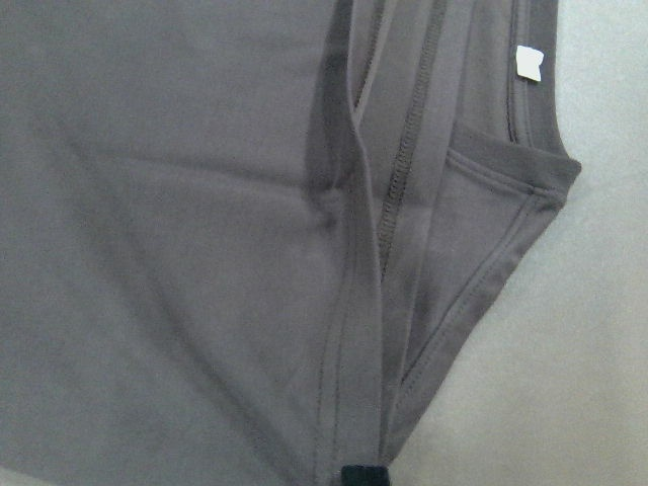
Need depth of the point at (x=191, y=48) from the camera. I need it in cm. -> ~22.5 centimetres
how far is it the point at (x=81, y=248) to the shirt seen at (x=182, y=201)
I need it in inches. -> ~1.7 inches
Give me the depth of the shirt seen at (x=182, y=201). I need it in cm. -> ~19.7 centimetres
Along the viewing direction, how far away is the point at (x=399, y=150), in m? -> ~0.211 metres
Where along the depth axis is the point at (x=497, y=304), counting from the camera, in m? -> ~0.192 metres
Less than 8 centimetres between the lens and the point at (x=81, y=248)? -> no
